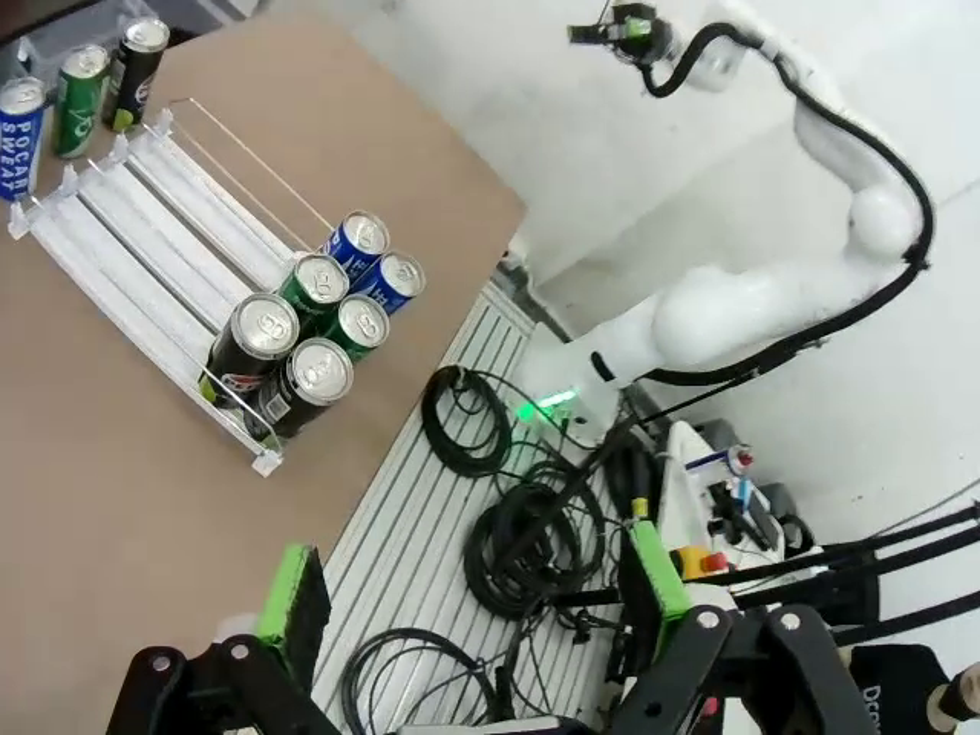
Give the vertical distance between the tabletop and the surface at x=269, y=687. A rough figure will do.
roughly 42 centimetres

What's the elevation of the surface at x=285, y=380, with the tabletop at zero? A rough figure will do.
roughly 13 centimetres

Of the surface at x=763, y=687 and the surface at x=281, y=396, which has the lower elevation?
the surface at x=281, y=396

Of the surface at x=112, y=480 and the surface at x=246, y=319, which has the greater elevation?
the surface at x=246, y=319

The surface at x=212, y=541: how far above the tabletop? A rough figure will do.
roughly 0 centimetres

